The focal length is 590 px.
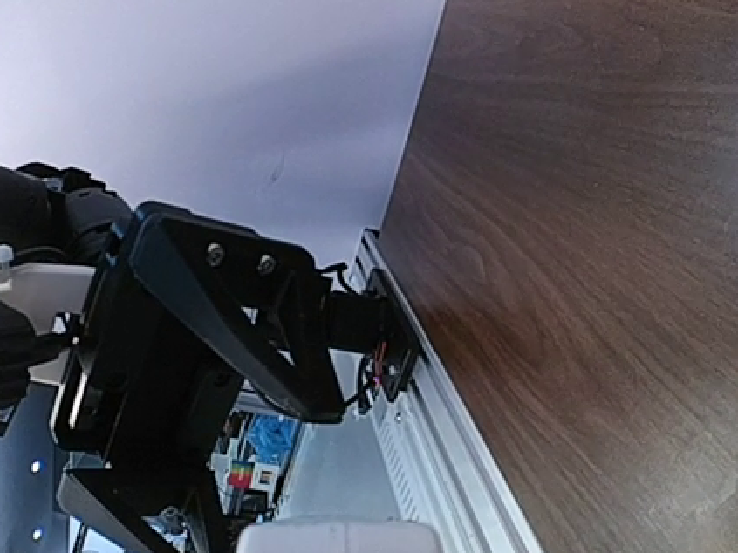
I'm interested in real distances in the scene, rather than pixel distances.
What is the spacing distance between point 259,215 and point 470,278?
0.391 m

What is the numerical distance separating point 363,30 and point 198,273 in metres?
0.625

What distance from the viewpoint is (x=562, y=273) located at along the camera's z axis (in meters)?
0.346

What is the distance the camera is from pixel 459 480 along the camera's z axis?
0.409 metres

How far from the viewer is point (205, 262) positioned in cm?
17.0

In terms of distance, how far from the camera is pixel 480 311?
442 mm

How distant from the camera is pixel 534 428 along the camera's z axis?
338 mm

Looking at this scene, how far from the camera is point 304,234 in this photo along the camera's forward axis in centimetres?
79.9

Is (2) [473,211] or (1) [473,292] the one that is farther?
(2) [473,211]

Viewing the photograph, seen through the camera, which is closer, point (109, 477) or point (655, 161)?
point (109, 477)

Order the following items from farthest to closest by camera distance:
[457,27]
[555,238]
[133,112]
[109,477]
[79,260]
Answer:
[133,112]
[457,27]
[555,238]
[79,260]
[109,477]

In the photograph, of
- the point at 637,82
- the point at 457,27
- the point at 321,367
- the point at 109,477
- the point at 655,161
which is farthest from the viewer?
the point at 457,27

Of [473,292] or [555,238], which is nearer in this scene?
[555,238]

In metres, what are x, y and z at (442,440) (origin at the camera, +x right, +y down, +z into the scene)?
(0.059, 0.129, 0.455)

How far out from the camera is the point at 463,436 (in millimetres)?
420

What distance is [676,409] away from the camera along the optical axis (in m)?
0.233

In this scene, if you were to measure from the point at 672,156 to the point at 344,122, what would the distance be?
537 mm

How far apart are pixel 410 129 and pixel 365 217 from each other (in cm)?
14.7

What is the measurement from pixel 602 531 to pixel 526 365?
12.8cm

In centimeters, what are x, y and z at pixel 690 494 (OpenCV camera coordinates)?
(13.5, 9.2, 21.2)

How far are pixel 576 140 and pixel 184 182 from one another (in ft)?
1.794

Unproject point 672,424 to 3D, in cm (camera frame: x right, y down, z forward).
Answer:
(13.4, 6.7, 23.3)

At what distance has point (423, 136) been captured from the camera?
0.657 m
